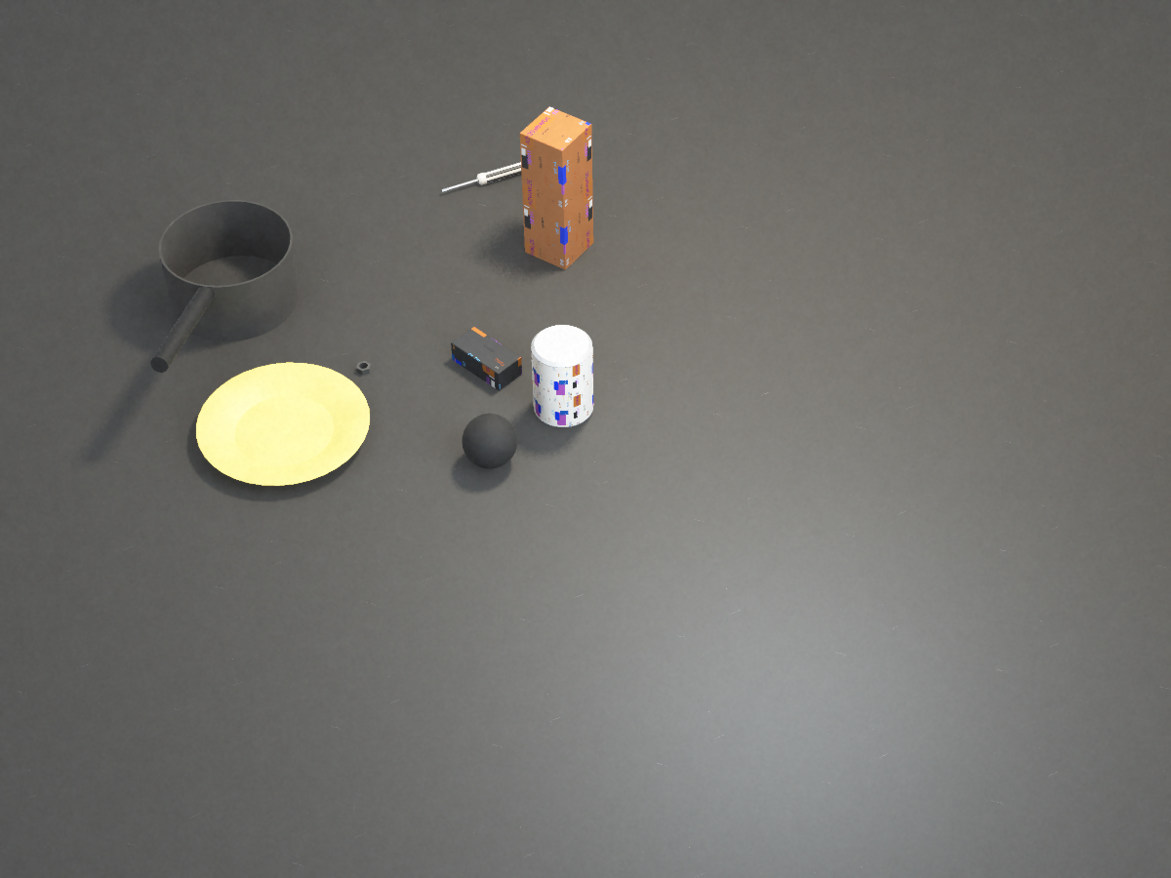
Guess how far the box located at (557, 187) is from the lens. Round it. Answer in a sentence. By my estimate, the box located at (557, 187) is 294 centimetres from the camera.
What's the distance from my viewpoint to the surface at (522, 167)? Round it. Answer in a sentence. Seen from the camera, the surface at (522, 167) lies at a depth of 296 centimetres.
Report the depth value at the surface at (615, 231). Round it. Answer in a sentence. The surface at (615, 231) is at a depth of 309 centimetres.
